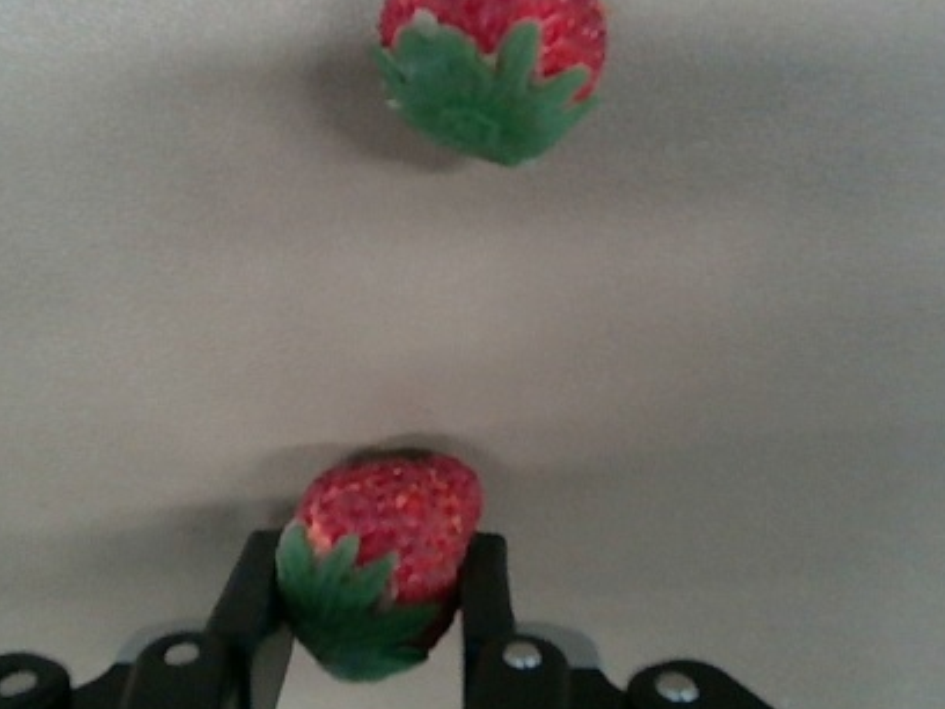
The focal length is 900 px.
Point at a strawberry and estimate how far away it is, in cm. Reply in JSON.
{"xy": [492, 49], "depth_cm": 11.4}
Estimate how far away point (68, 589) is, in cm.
16.5
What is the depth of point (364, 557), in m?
0.14
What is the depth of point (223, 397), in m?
0.16
